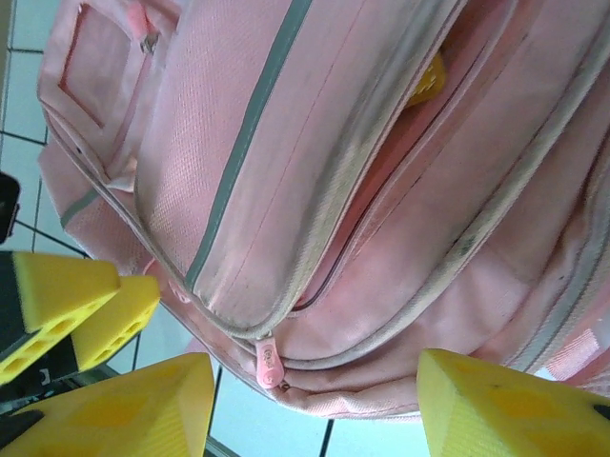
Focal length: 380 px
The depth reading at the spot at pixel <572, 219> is 5 in.
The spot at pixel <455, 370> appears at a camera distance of 3 in.
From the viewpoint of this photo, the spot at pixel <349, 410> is 6 in away.
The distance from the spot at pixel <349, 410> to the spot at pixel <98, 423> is 5 in.
